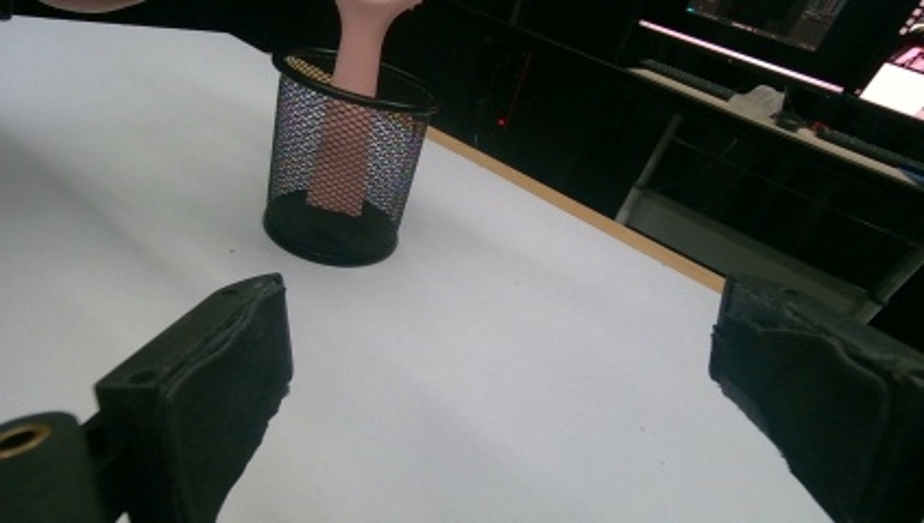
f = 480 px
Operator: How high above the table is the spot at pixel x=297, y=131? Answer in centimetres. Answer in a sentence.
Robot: Its height is 7.0 cm.
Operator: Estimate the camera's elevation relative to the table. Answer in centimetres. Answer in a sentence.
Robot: The camera is at 16.1 cm.
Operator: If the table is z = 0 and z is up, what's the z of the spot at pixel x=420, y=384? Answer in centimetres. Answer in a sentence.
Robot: It's 0.0 cm up.
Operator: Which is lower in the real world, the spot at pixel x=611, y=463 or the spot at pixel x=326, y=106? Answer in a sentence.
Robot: It's the spot at pixel x=611, y=463.
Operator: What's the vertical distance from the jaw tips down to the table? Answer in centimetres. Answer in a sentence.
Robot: The drop is 10.2 cm.
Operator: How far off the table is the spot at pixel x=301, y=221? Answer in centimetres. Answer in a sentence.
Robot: Its height is 2.1 cm.
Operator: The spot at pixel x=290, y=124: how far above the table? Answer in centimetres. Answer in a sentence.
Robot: It's 7.2 cm up.
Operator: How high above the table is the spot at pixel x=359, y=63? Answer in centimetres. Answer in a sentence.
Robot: It's 9.9 cm up.
